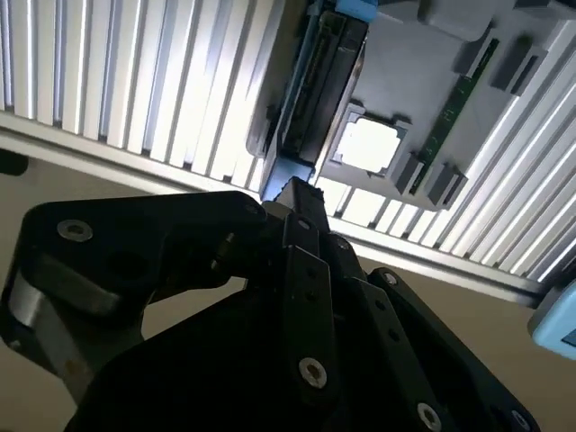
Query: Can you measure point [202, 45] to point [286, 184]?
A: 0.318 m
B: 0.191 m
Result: B
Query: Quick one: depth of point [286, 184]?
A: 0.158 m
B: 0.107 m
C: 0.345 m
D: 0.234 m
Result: A
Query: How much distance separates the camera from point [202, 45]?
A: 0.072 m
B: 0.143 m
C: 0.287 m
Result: C
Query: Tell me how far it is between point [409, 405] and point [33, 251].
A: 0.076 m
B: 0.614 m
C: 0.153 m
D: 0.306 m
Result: A
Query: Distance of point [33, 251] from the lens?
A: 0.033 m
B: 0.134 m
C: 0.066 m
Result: C
